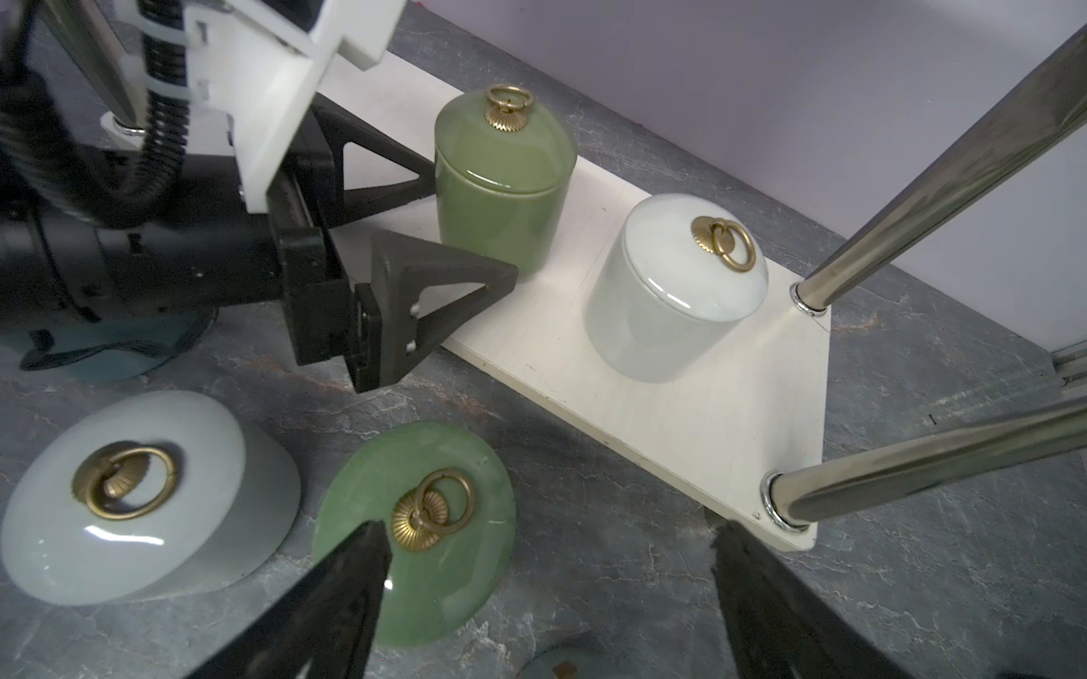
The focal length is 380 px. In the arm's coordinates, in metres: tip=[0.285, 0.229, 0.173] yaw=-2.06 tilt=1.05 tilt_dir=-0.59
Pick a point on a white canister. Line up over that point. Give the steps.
White canister: at (147, 500)
Where the gripper would land: (513, 567)
Gap right in the picture ~ -0.139 m
Gap up in the picture ~ 0.017 m
Picture right, in the arm's axes = (cos(yaw), sin(yaw)) = (cos(-2.06), sin(-2.06)) = (-0.470, -0.883)
Picture up, in the arm's axes = (-sin(yaw), cos(yaw)) = (0.883, -0.470)
Move = gap right * picture right + gap up * picture up = -0.139 * (-0.470, -0.883) + 0.017 * (0.883, -0.470) = (0.080, 0.115) m
New position = tip + move = (0.285, 0.229) + (0.080, 0.115) = (0.365, 0.344) m
Distance to move = sqrt(0.080**2 + 0.115**2) = 0.140 m
Lined up before the move (within 0.02 m)? 0.140 >= 0.02, so no
